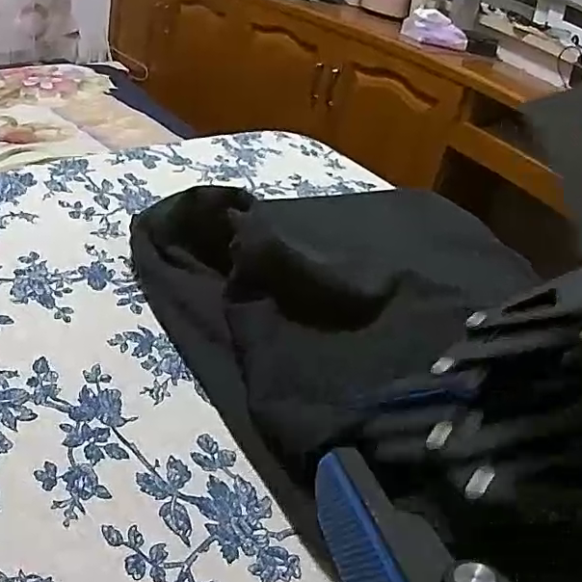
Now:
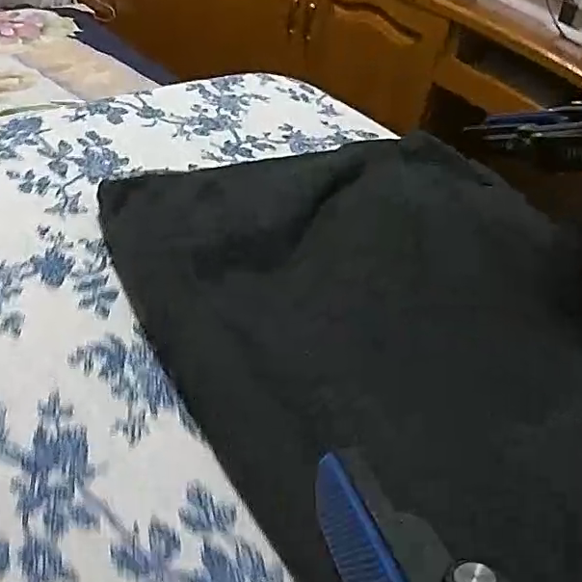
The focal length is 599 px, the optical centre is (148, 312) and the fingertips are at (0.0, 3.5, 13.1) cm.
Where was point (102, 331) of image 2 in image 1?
[135, 324]
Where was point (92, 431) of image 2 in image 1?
[125, 392]
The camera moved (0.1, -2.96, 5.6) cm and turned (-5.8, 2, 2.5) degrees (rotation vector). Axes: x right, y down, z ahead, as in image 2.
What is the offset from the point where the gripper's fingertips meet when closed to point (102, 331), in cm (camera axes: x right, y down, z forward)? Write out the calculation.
Match in image 1: (135, 324)
Lens distortion: small
Without the rotation = (135, 324) rotated by (5.8, -2, -2.5) degrees = (113, 264)
Disparity in y = 264 - 331 = -67 px
Pixels from centre = 264 - 312 = -48 px
Depth = (focal length * move down - pixels from centre * move ahead) / disparity = (599 * (-2.96) - (-48) * 5.6) / (-67) = (-1773.04 - (-268.8)) / (-67) = -1504.24 / (-67) = 22.5 cm
Right of the camera = (x - centre x) * depth / focal length = (102 - 148) * 22.5 / 599 = -1.7 cm
Down from the camera = (y - centre y) * depth / focal length = (331 - 312) * 22.5 / 599 = 0.7 cm
From the fingertips = (right, down, depth) - fingertips = (-1.7, 0.7, 22.5) - (0.0, 3.5, 13.1) = (-1.7, -2.8, 9.4) cm
Between the fingers? no
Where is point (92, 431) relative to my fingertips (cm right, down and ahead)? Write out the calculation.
Match in image 1: (125, 392)
Lens distortion: small
Without the rotation = (125, 392) rotated by (5.8, -2, -2.5) degrees = (106, 332)
Disparity in y = 332 - 431 = -99 px
Pixels from centre = 332 - 312 = 20 px
Depth = (focal length * move down - pixels from centre * move ahead) / disparity = (599 * (-2.96) - 20 * 5.6) / (-99) = (-1773.04 - 112) / (-99) = -1885.04 / (-99) = 19.0 cm
Right of the camera = (x - centre x) * depth / focal length = (92 - 148) * 19.0 / 599 = -1.8 cm
Down from the camera = (y - centre y) * depth / focal length = (431 - 312) * 19.0 / 599 = 3.8 cm
From the fingertips = (right, down, depth) - fingertips = (-1.8, 3.8, 19.0) - (0.0, 3.5, 13.1) = (-1.8, 0.3, 5.9) cm
Between the fingers? no
